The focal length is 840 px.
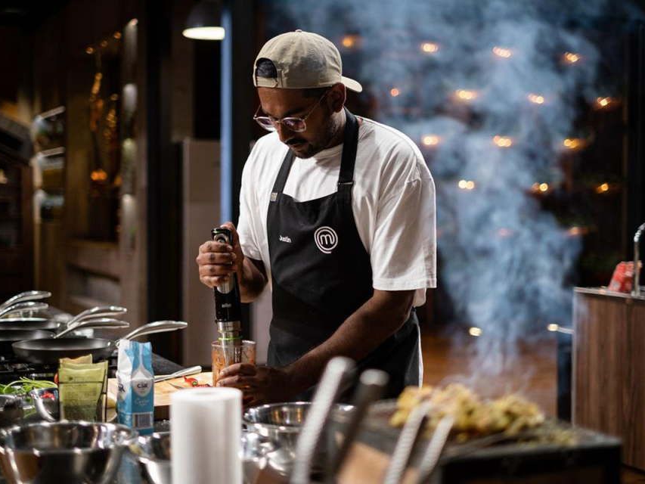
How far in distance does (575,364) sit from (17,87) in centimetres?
834

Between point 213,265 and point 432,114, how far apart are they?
680 cm

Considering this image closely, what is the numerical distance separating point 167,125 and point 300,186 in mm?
4657

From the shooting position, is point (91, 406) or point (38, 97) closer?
point (91, 406)

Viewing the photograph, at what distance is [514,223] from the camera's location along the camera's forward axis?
8.86m

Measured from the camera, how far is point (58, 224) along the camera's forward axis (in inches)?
383

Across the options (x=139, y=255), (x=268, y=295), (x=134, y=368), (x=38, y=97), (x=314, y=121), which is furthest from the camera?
(x=38, y=97)

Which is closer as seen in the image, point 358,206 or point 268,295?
point 358,206

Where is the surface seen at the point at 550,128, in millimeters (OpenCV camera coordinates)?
(2322, -1161, 8601)

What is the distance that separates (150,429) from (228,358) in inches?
9.7

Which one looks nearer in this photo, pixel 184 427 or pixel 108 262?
pixel 184 427

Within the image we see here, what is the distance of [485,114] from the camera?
861cm

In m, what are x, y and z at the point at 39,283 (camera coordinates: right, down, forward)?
(-3.65, 0.54, 10.86)

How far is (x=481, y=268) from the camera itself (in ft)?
28.9

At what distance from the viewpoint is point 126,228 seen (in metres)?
7.42

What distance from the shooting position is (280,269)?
2412mm

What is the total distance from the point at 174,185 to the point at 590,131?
4.21 meters

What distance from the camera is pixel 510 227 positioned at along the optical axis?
29.0 feet

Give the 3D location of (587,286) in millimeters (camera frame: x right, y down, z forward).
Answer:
(2619, 438, 8344)

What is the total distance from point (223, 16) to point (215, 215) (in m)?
1.59

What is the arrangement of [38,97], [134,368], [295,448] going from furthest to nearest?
[38,97]
[134,368]
[295,448]

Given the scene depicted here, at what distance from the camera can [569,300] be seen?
30.3 ft

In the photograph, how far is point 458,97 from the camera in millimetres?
8590
